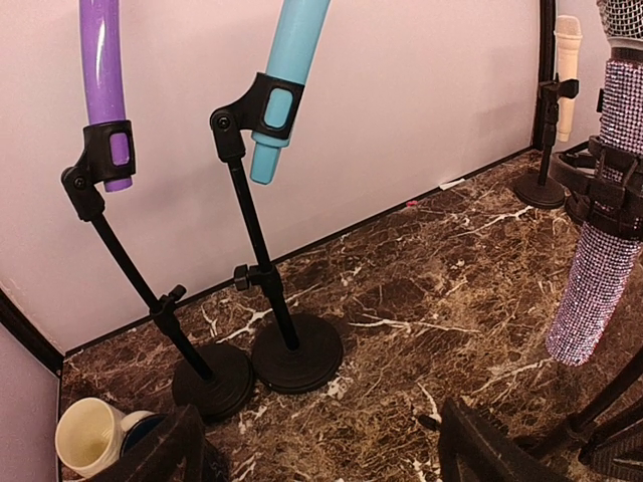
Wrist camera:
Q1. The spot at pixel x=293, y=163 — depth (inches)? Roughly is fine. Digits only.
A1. 20

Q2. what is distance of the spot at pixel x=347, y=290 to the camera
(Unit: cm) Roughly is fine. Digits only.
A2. 49

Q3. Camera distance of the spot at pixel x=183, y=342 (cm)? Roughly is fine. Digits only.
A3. 34

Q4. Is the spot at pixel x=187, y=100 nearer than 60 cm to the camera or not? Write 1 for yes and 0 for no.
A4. 1

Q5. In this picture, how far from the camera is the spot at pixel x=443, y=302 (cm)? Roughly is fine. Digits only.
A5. 44

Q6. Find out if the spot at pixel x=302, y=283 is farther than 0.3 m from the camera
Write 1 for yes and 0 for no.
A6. 1

